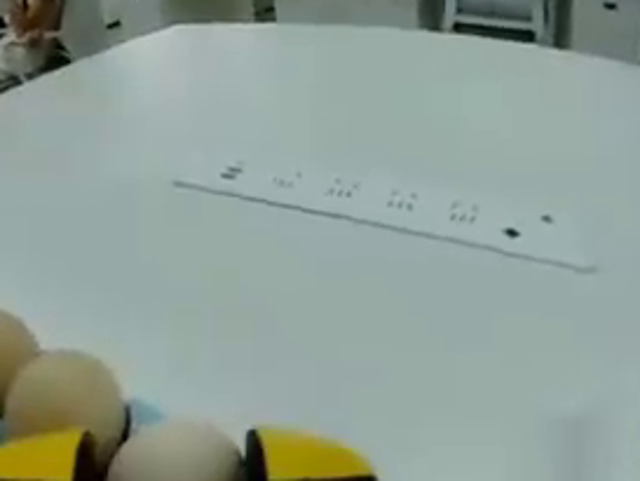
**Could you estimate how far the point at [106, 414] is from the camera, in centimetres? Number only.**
13.0

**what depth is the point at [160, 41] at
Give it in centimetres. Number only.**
81.8

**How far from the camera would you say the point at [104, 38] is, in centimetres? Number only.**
313.0

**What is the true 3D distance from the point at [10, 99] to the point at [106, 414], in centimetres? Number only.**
63.3

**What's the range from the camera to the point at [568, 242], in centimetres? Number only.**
28.6

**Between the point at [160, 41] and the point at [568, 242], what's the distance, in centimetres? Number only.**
78.4

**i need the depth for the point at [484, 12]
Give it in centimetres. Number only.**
205.1

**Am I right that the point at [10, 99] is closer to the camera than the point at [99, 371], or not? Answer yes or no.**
no

